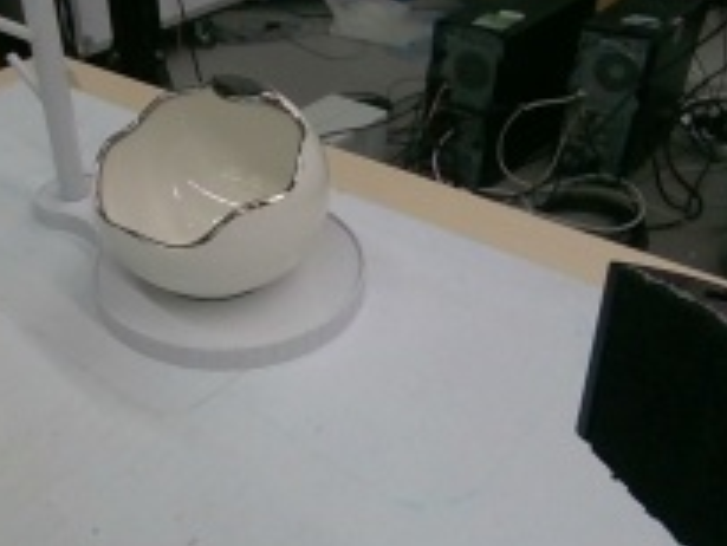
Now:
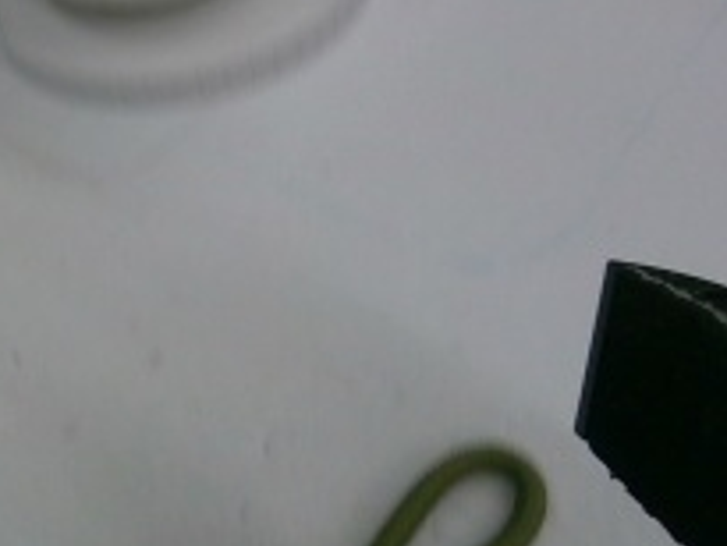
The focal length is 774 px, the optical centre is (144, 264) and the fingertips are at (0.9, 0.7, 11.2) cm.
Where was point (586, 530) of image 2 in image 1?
out of view
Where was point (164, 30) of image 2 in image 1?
[216, 313]
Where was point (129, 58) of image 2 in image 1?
[189, 331]
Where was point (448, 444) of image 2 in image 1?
out of view
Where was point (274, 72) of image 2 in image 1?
[289, 354]
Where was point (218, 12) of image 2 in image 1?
[255, 307]
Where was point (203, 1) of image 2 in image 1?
[246, 296]
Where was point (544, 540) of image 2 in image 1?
out of view
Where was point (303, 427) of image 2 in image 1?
out of view
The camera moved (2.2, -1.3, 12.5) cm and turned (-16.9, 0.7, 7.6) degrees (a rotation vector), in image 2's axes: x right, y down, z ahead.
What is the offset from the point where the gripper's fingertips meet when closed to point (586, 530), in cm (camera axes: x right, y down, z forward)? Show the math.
Same point in image 1: out of view, so can't triangulate
Depth by eye ~ 17.8 cm
Right of the camera ~ 10.3 cm
Down from the camera ~ 6.2 cm
From the fingertips = (right, down, depth) - fingertips = (10.3, 6.2, 17.8) - (0.9, 0.7, 11.2) = (9.4, 5.5, 6.6) cm
Between the fingers? no
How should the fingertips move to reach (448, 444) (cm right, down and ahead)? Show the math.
Same point in image 1: out of view, so can't triangulate
Depth by eye ~ 19.6 cm
Right of the camera = (x - centre x) * depth / focal length = (448 - 144) * 19.6 / 774 = 7.7 cm
Down from the camera = (y - centre y) * depth / focal length = (444 - 264) * 19.6 / 774 = 4.6 cm
From the fingertips = (right, down, depth) - fingertips = (7.7, 4.6, 19.6) - (0.9, 0.7, 11.2) = (6.8, 3.9, 8.4) cm
Between the fingers? no
